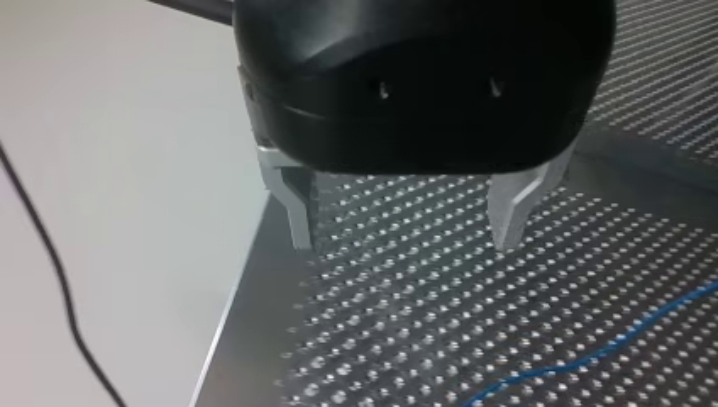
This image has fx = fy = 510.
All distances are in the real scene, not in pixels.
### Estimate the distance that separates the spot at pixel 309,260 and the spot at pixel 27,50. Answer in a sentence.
As the crow flies, the spot at pixel 309,260 to the spot at pixel 27,50 is 36.3 centimeters.

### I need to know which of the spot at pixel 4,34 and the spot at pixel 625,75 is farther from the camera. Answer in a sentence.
In terms of distance to the camera, between the spot at pixel 4,34 and the spot at pixel 625,75 the larger belongs to the spot at pixel 625,75.

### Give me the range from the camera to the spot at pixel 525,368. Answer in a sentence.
The estimated depth of the spot at pixel 525,368 from the camera is 41.2 centimeters.

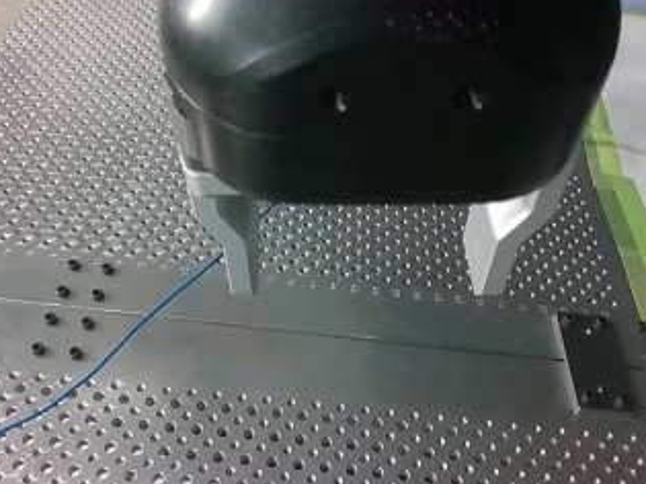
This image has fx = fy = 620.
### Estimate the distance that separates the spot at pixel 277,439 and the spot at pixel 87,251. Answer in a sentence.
As the crow flies, the spot at pixel 277,439 to the spot at pixel 87,251 is 25.5 centimeters.

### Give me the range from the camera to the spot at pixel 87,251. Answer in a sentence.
The estimated depth of the spot at pixel 87,251 from the camera is 57.9 centimeters.

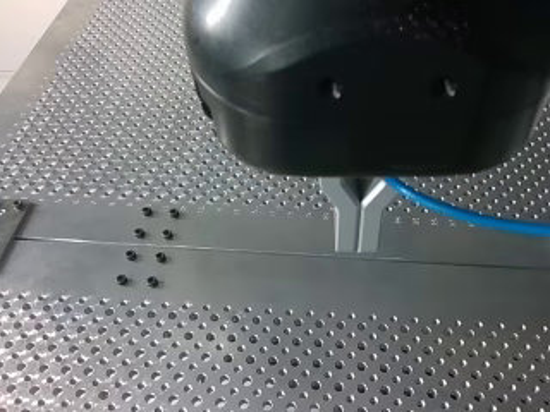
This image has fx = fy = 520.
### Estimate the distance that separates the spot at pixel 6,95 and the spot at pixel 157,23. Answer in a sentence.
As the crow flies, the spot at pixel 6,95 to the spot at pixel 157,23 is 25.2 centimeters.

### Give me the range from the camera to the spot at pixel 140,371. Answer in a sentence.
The estimated depth of the spot at pixel 140,371 from the camera is 46.6 centimeters.

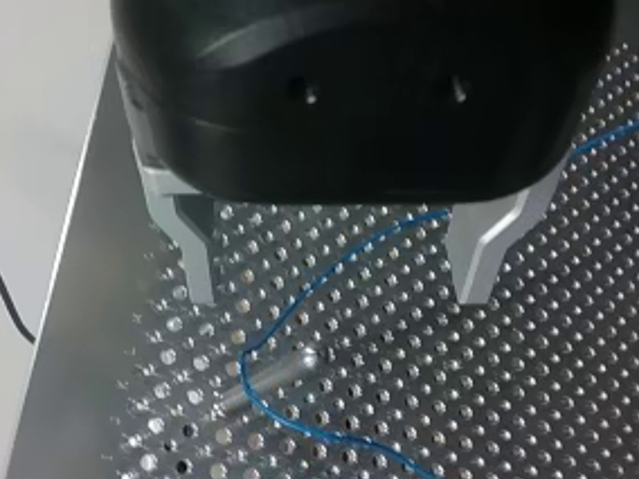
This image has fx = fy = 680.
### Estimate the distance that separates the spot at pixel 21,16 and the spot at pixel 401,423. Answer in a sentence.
As the crow flies, the spot at pixel 21,16 to the spot at pixel 401,423 is 36.5 centimeters.

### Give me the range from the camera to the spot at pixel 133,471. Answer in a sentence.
The estimated depth of the spot at pixel 133,471 from the camera is 37.3 centimeters.

